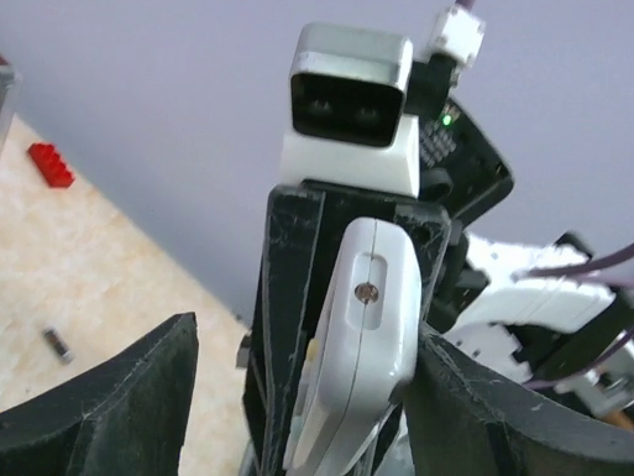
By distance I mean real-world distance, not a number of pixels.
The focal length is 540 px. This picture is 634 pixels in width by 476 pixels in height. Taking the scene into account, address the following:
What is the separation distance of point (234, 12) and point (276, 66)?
88mm

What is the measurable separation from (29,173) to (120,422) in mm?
697

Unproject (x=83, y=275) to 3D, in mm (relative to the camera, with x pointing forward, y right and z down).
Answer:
(636, -286, 45)

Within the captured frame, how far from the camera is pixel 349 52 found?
0.617 feet

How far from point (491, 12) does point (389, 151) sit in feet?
1.901

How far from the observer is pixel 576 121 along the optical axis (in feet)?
2.438

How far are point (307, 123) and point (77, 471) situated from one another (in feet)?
0.544

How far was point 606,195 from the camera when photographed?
30.55 inches

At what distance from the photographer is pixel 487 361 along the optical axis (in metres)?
0.546

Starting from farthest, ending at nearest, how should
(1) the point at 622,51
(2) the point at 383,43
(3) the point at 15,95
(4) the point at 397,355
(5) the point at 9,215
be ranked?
(1) the point at 622,51 > (5) the point at 9,215 > (3) the point at 15,95 > (2) the point at 383,43 > (4) the point at 397,355

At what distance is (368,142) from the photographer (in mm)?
216

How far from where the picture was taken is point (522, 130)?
75.5 centimetres

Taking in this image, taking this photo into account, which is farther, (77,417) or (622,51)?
(622,51)

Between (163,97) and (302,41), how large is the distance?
0.642 meters

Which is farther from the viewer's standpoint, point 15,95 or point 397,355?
point 15,95

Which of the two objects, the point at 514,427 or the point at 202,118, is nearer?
the point at 514,427

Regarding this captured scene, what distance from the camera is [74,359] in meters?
0.545

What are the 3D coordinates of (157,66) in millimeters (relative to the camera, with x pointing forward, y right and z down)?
(763, -229, -245)

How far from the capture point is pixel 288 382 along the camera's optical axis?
0.190m

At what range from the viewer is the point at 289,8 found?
71.4cm

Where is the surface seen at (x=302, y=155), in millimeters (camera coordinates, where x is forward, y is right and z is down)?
(224, -7, -34)

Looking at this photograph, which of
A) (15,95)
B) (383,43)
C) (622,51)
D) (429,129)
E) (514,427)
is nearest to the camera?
(514,427)

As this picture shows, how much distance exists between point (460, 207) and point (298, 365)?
0.469 feet
